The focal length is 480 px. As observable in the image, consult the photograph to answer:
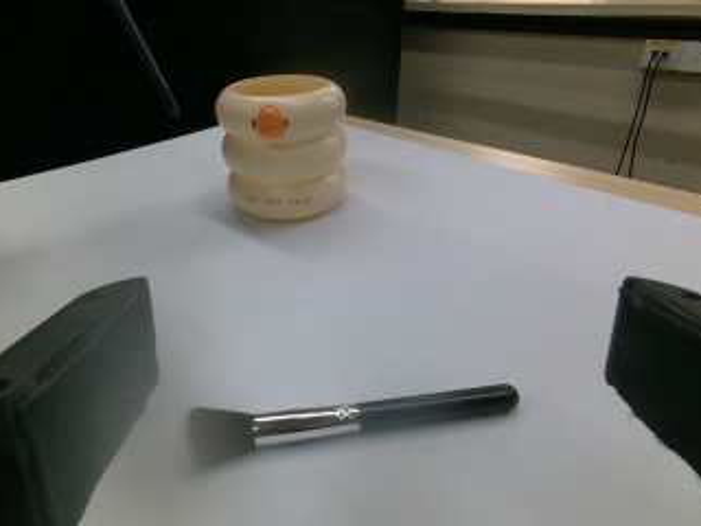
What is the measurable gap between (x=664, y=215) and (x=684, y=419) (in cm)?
35.8

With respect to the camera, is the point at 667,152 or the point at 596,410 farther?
the point at 667,152

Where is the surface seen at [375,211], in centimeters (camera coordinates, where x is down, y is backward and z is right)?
(-4.3, -39.4, 2.0)

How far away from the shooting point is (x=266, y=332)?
267 mm

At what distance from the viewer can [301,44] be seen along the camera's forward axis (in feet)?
3.549

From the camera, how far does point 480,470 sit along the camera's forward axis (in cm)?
19.0

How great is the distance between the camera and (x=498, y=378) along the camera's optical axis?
233 millimetres

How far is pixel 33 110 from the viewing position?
2.345ft

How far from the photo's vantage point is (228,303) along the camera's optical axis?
291 mm

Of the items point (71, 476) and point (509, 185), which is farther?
point (509, 185)

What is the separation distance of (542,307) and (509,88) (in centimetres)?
138.2

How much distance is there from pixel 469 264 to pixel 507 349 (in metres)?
0.084

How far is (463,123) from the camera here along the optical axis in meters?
1.622

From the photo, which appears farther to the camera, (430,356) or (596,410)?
(430,356)

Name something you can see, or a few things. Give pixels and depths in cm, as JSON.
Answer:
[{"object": "holder", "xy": [285, 145], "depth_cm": 34.7}, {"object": "brush", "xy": [358, 419], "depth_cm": 20.3}]

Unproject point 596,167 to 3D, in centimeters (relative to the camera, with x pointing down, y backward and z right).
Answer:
(-28.2, -141.6, 72.7)

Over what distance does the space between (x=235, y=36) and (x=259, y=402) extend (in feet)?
2.973

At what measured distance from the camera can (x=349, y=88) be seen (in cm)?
127.2
